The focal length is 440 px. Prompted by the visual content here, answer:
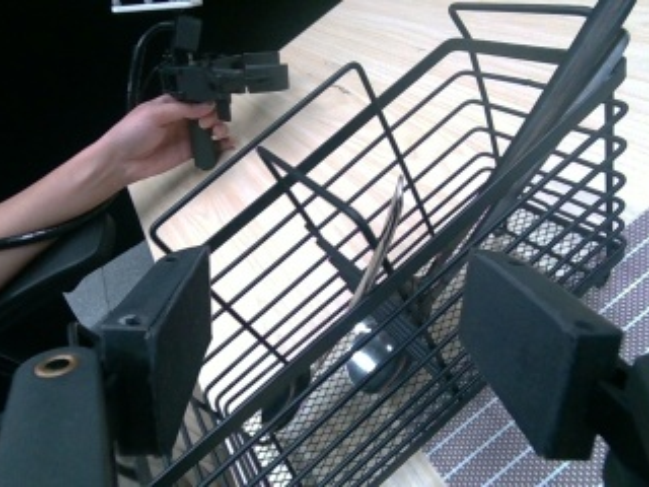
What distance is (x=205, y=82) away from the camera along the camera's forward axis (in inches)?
15.60

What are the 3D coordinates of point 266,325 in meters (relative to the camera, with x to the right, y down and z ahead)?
(-0.042, 0.059, 0.315)

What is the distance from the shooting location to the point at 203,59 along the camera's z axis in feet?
1.434

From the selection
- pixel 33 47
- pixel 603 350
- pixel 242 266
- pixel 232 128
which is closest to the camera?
pixel 603 350

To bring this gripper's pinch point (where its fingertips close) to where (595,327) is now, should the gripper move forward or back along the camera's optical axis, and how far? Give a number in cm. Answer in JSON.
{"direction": "back", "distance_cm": 4.4}

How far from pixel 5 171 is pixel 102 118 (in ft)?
0.870

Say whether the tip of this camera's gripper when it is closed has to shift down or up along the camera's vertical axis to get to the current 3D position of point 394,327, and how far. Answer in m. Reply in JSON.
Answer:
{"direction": "down", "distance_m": 0.033}

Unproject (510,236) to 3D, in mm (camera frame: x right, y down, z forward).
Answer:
(108, -4, 265)

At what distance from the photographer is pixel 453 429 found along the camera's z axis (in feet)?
0.733

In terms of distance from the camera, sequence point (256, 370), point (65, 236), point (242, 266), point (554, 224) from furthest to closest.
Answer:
point (65, 236) > point (242, 266) > point (256, 370) > point (554, 224)

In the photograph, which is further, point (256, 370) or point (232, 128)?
point (232, 128)

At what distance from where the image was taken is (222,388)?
296 millimetres

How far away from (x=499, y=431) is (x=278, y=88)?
0.334 meters

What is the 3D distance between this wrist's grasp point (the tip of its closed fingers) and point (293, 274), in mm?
224

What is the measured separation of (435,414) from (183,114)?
36.3cm

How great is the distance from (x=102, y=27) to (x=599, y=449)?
1.158 metres

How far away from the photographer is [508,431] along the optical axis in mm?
213

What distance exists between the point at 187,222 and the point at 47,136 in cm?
82.7

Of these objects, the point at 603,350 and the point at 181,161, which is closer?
the point at 603,350

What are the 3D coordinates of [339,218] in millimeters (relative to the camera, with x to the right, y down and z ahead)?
(11, -20, 352)

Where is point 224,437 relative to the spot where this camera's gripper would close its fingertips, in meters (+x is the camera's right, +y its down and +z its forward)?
(-0.030, 0.047, 0.012)

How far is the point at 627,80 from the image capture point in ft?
1.033

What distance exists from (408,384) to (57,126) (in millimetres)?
1110

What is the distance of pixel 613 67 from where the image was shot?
14.6 centimetres

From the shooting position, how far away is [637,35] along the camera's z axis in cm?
33.7

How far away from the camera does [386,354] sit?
21.8cm

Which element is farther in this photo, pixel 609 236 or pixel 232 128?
pixel 232 128
